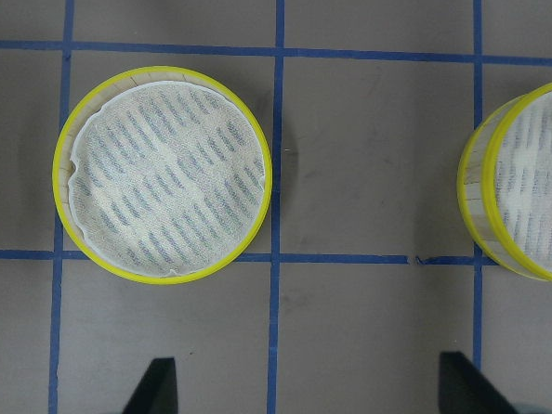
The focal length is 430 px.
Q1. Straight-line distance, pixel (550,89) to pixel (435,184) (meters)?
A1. approx. 0.155 meters

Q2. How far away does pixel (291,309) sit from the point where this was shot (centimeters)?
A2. approx. 49.3 centimeters

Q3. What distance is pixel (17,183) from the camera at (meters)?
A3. approx. 0.482 meters

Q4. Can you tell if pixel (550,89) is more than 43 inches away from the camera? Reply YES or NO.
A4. NO

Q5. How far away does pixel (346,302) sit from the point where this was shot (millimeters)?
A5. approx. 496 millimeters

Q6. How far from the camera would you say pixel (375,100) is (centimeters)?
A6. approx. 50.2 centimeters

